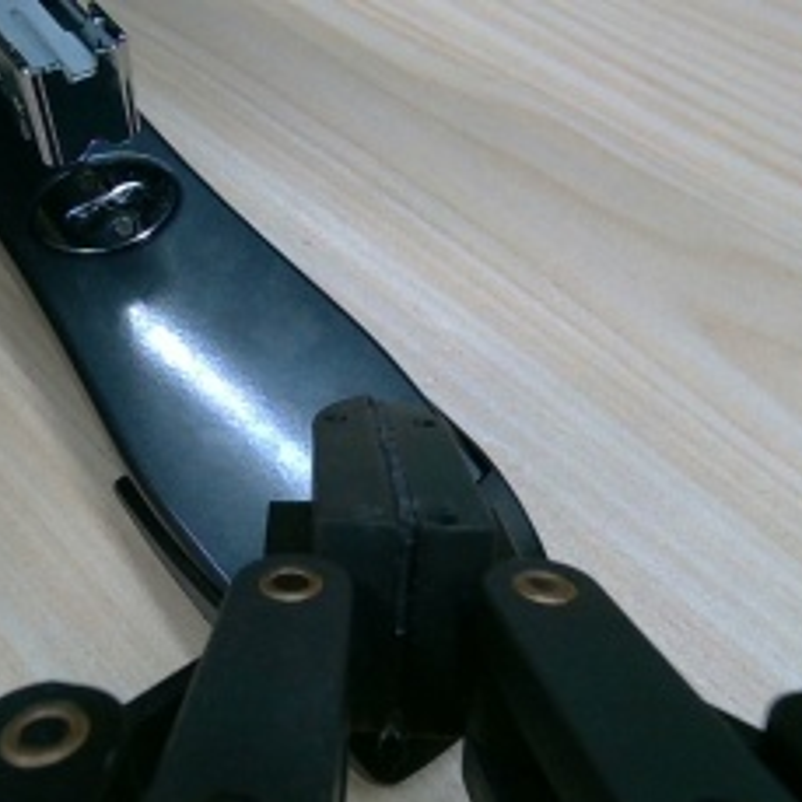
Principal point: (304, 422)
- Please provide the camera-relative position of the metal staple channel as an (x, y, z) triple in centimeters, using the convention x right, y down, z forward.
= -4.0, -5.9, 12.1
